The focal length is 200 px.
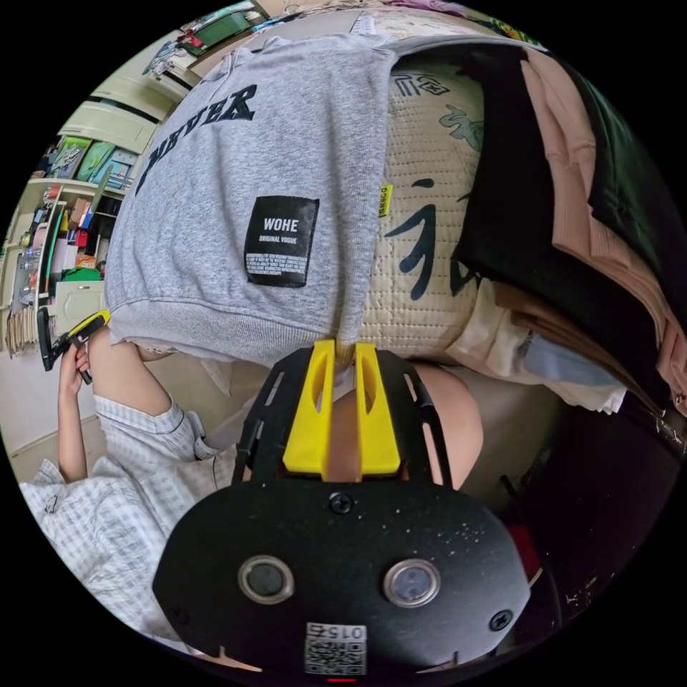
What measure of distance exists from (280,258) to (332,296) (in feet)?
0.18

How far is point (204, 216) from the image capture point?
0.16m

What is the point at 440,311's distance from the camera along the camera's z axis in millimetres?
159

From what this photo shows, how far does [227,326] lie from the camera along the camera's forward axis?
0.18m

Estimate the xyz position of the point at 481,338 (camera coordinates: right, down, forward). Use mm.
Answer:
(121, -10, 156)

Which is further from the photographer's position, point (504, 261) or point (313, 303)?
point (313, 303)

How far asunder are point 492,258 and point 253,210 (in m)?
0.20

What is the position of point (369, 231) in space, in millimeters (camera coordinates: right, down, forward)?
(19, -91, 142)

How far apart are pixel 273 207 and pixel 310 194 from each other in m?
0.04

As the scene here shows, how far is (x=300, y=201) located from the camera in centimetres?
14.7

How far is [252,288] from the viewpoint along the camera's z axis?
17.2 cm

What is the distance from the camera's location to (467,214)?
0.397 feet

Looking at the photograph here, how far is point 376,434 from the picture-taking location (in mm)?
68

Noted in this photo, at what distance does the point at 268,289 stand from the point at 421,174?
0.17 m

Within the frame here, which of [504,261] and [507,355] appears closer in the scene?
[504,261]

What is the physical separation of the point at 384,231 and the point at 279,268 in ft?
0.31

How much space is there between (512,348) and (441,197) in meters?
0.15

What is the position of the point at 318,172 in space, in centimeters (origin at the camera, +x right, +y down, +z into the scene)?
(-2.3, -15.6, 13.8)

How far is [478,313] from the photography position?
0.486 ft

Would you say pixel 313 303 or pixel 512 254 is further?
pixel 313 303

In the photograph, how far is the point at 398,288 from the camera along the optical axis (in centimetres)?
16.0
